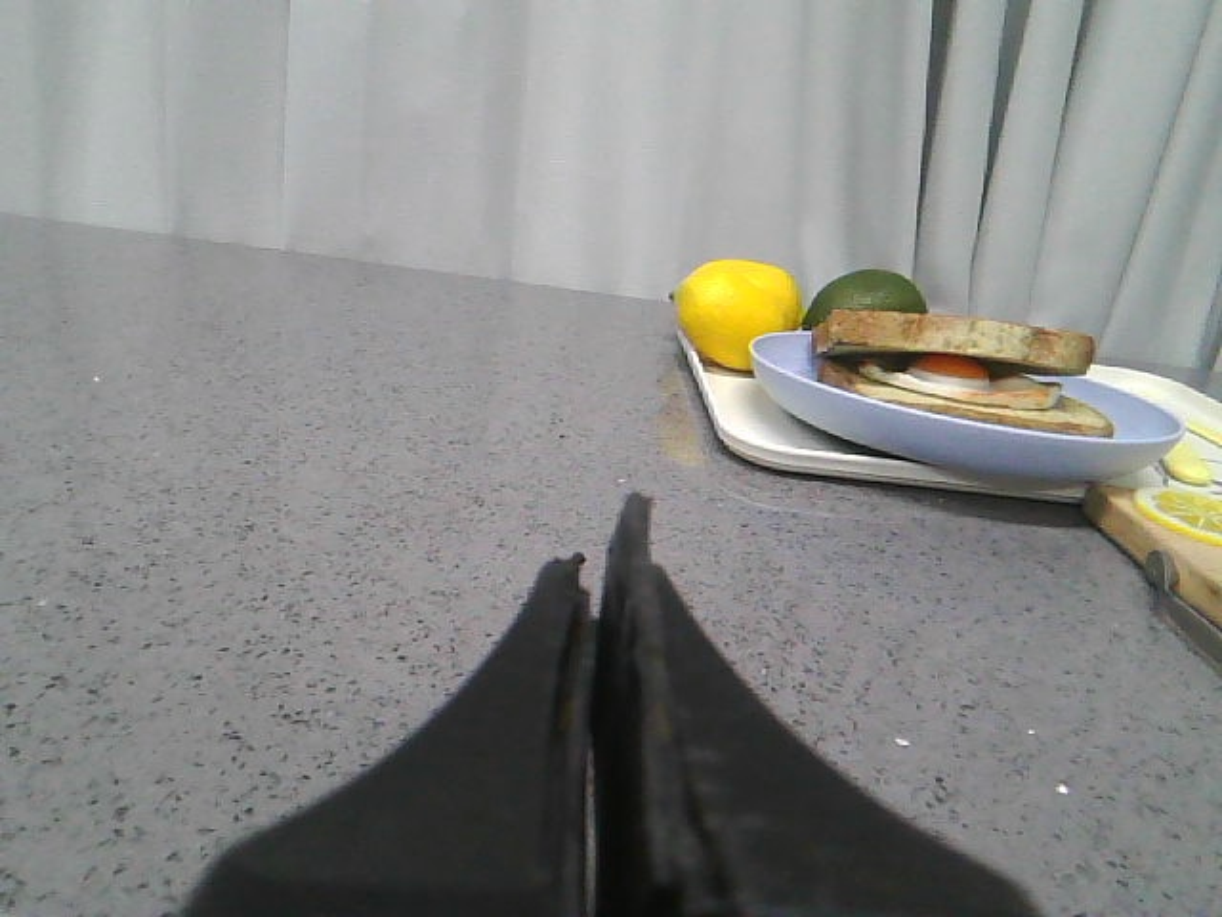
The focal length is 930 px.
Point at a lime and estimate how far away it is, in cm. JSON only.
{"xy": [871, 287], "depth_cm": 63.8}
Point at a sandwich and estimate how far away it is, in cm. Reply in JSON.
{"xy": [944, 363], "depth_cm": 49.4}
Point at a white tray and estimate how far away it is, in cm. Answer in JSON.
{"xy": [736, 396], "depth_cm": 55.7}
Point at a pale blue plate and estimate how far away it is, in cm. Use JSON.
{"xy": [974, 447], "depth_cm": 41.8}
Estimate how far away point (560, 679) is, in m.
0.090
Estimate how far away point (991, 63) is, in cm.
73.7
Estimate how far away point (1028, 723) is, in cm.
28.6
